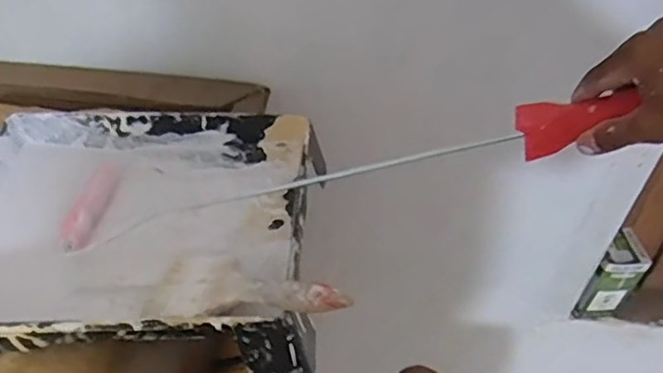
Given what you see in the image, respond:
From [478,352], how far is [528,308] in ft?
0.654

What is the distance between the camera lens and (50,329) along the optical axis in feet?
1.702

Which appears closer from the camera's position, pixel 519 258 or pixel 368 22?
pixel 368 22

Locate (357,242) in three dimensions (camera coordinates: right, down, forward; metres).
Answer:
(0.051, 0.108, 1.261)

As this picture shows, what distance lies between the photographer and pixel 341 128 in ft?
2.828

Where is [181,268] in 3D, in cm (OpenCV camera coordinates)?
(-13.4, 7.3, 58.1)

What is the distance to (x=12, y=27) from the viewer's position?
2.691ft

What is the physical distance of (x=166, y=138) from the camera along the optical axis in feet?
2.462

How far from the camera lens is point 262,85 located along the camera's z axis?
0.844 metres

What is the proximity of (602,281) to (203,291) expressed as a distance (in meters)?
0.845

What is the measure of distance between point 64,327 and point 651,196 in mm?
992

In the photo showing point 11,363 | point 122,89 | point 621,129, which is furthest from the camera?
point 122,89

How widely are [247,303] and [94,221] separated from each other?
0.711ft

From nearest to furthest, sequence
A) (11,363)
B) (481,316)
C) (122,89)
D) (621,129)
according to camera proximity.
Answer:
(621,129) < (11,363) < (122,89) < (481,316)

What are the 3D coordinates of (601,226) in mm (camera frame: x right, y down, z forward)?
(417, 62, 1006)

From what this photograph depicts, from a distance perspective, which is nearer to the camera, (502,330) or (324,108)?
(324,108)

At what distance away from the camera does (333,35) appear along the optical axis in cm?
80.1

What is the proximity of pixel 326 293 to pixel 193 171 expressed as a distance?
0.943 ft

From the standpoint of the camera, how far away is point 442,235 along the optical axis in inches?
45.71

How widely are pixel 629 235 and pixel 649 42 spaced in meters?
0.894

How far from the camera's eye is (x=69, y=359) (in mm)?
580

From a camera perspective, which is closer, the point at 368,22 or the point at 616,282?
the point at 368,22

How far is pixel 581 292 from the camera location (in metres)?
1.166
